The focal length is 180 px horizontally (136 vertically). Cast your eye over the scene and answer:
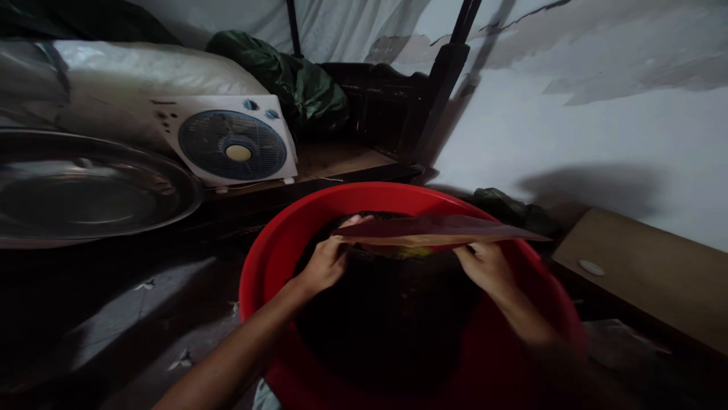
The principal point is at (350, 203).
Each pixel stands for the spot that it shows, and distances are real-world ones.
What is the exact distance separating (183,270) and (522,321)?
4.599 ft

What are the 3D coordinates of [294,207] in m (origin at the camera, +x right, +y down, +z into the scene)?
(-0.149, 0.013, 0.476)

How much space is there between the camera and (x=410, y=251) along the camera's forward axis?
0.263 meters

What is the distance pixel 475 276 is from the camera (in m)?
0.256

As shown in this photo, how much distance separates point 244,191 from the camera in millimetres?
685

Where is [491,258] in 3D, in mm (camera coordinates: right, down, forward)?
(195, 101, 247)

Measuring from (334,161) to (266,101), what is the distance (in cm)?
48.4

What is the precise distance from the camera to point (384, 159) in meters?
0.985

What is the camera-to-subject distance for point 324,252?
24.5 centimetres

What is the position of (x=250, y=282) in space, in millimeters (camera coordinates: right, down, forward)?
(-185, 192, 331)

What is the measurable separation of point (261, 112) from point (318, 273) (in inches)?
23.21

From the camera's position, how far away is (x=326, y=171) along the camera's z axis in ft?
2.730

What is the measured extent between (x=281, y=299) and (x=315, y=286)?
54 mm

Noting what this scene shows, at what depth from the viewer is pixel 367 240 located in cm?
16.1

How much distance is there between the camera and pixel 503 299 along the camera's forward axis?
239mm

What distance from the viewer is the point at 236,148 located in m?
0.547

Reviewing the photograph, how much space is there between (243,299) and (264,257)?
0.100 metres

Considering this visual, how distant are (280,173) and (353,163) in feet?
1.277
